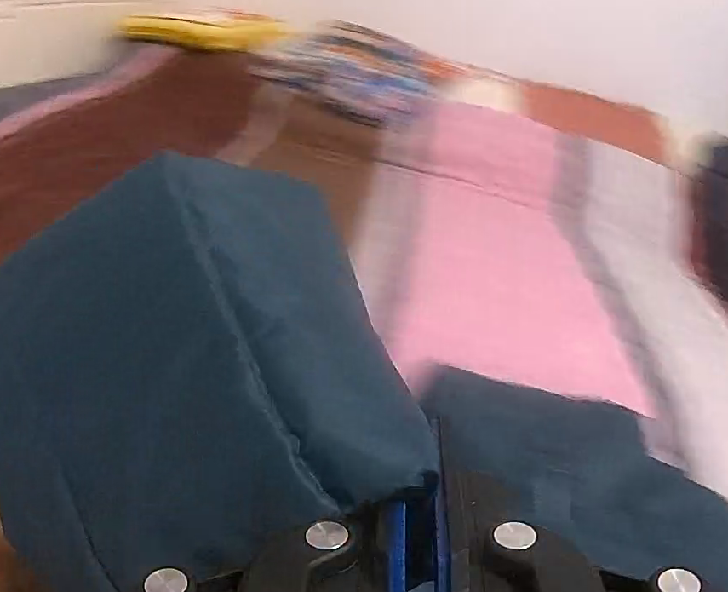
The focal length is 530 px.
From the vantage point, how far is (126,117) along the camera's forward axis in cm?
92.0

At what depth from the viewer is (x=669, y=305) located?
87.5cm

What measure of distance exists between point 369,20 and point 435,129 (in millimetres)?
550

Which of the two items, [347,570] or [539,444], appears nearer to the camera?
[347,570]

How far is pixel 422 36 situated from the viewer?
1.45 metres

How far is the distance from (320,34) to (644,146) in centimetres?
93.2

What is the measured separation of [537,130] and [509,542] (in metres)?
1.28

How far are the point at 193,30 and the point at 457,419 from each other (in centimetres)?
119.7

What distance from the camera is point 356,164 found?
1.09 m

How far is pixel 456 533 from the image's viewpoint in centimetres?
7.9

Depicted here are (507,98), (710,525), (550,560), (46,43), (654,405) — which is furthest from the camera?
(507,98)

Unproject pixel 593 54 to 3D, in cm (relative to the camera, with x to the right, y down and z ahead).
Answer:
(68.5, -75.4, 140.2)

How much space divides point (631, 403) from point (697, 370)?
0.698 feet

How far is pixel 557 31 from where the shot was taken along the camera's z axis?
1.39m

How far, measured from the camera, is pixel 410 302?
0.65m

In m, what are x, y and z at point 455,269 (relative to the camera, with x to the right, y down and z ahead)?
(0.132, -0.039, 0.764)

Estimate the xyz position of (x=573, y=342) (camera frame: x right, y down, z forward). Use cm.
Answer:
(27.5, 6.1, 66.0)

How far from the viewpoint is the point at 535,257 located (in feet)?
2.91

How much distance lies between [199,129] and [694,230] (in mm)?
1207

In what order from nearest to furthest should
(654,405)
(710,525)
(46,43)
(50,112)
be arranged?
(710,525) → (654,405) → (50,112) → (46,43)

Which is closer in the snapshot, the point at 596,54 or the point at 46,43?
the point at 46,43

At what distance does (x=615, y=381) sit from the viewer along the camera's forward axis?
0.60 m
